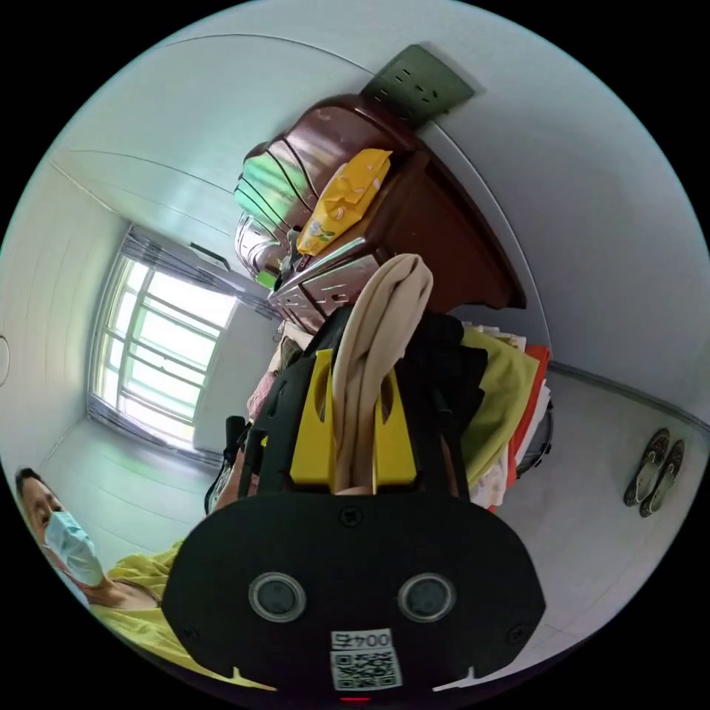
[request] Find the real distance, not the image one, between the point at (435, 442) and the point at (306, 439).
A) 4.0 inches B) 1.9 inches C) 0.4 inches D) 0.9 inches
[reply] B)
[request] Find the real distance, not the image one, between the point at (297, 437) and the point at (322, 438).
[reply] 0.4 inches
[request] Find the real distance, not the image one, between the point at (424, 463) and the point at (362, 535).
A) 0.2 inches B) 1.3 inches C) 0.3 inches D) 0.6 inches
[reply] B)
